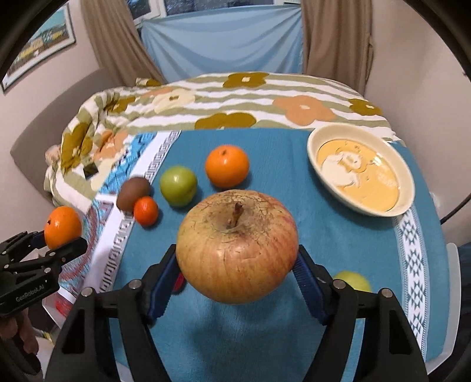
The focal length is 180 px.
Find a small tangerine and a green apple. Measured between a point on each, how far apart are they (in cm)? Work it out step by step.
Small tangerine: at (146, 215), depth ~ 21.4 cm
Green apple: at (178, 189), depth ~ 21.4 cm
Difference in the image plane ~ 5.7 cm
Depth difference = 21.4 - 21.4 = 0.0 cm
Total distance = sqrt(difference in the image plane**2 + depth difference**2) = sqrt(5.7**2 + 0.0**2) = 5.7 cm
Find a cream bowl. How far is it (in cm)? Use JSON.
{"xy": [344, 128], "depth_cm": 27.3}
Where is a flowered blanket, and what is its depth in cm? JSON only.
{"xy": [235, 97], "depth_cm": 80.2}
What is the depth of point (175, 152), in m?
0.318
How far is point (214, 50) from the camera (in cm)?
107.0
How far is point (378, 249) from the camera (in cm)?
17.6
